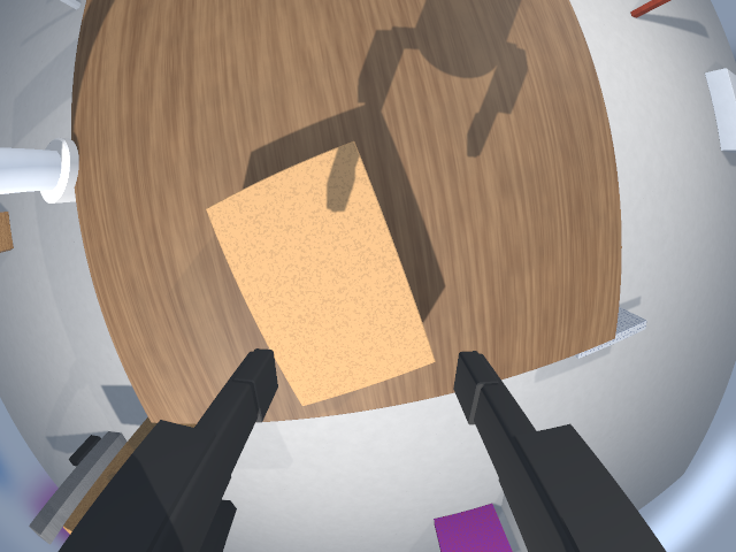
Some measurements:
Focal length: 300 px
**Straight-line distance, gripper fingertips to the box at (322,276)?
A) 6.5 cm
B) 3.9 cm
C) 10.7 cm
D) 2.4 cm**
C

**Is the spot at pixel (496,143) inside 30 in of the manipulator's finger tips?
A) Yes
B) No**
A

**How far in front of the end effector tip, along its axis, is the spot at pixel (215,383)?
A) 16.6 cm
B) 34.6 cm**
A

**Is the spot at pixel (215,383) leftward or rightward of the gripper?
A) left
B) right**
A

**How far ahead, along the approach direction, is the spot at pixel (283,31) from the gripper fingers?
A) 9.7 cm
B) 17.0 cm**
B

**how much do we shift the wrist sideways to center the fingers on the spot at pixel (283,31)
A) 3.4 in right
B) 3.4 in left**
B

